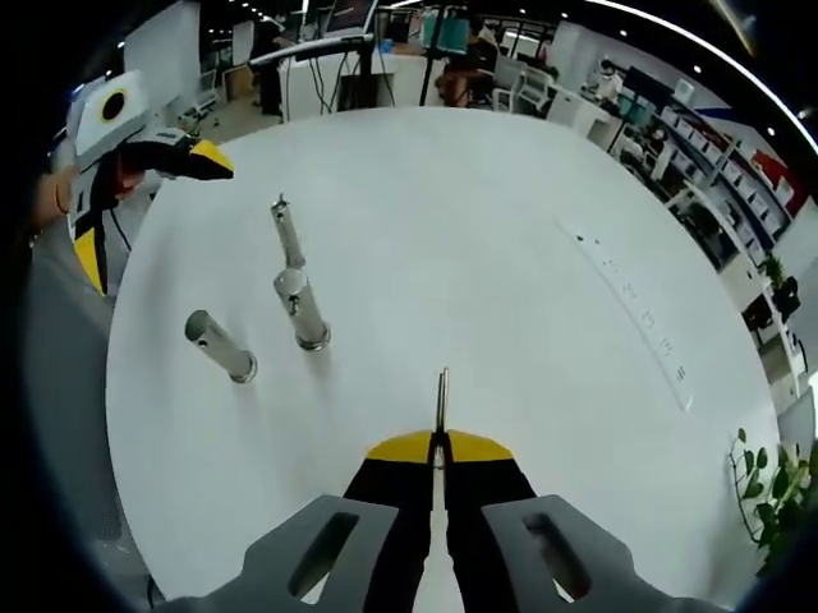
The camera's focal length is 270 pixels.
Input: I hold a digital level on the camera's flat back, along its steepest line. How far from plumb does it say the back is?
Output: About 57 deg
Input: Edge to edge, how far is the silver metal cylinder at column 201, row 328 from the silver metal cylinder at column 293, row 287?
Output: About 3.7 cm
